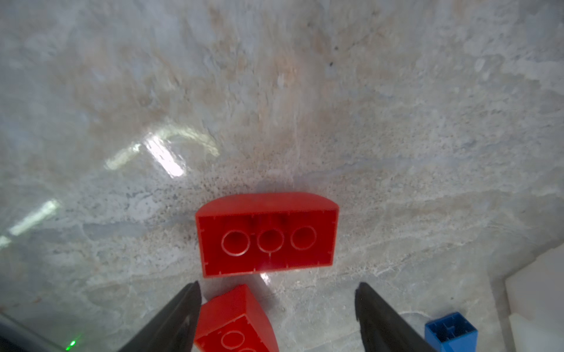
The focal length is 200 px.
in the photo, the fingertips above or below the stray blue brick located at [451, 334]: above
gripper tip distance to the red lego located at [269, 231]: 1.1 in
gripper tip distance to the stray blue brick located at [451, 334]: 6.4 in
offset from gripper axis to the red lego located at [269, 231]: left by 0.2 in; up by 1.0 in
